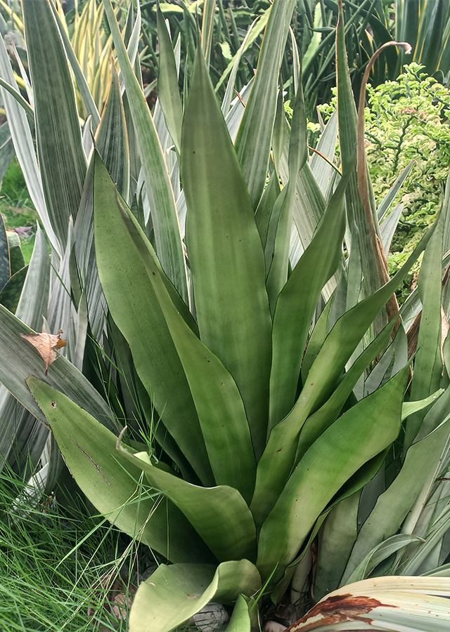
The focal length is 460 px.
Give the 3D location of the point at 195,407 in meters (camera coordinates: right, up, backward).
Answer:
(-0.02, -0.07, -0.36)

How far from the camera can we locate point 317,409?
1.18ft

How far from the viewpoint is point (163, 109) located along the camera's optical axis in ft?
1.29

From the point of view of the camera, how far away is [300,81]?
36 cm

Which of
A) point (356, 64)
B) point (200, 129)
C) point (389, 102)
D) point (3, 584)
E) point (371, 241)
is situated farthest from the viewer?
point (356, 64)

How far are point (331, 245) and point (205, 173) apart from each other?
3.9 inches

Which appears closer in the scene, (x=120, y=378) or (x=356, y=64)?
(x=120, y=378)

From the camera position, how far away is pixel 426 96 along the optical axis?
1017 millimetres

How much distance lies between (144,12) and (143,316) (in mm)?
2639

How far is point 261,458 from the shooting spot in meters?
0.34

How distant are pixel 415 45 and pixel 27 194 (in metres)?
1.89

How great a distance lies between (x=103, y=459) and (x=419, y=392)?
257 mm

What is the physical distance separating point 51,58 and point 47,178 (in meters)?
0.10

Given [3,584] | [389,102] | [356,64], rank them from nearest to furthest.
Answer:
[3,584], [389,102], [356,64]

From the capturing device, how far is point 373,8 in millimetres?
1945

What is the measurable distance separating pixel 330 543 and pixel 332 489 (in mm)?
73

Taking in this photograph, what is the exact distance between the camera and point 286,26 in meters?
0.37

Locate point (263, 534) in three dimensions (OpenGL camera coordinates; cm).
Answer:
(3, -17, -35)

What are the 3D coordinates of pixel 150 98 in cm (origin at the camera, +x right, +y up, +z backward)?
(-42, 122, -258)

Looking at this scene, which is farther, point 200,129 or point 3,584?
point 3,584

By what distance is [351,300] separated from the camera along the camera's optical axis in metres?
0.40

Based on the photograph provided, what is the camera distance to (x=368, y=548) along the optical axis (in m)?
0.36
